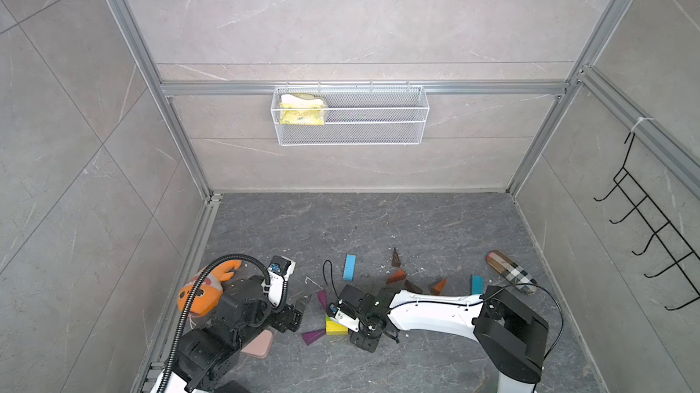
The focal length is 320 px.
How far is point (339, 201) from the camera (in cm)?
120.8
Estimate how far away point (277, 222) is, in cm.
114.3
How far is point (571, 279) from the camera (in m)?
0.967
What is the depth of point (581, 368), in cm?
82.7
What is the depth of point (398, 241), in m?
1.087
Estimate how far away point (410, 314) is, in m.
0.581
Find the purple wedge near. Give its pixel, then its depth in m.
(310, 337), 0.858 m
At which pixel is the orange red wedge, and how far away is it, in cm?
(400, 275), 97.1 cm
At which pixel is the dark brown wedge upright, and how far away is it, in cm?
(396, 262), 100.4 cm
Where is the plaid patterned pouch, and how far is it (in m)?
(515, 275), 0.968 m
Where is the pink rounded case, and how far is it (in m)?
(260, 347), 0.839 m
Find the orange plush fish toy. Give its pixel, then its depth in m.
(211, 288), 0.884 m
